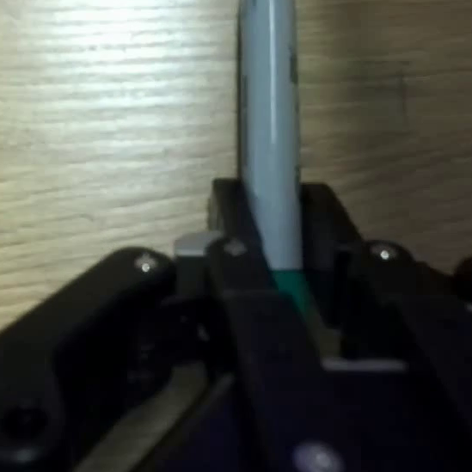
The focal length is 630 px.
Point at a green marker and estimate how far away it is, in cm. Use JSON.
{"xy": [269, 86], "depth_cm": 15.6}
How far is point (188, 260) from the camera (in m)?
0.131
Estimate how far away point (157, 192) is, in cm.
17.4
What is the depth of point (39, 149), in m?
0.175
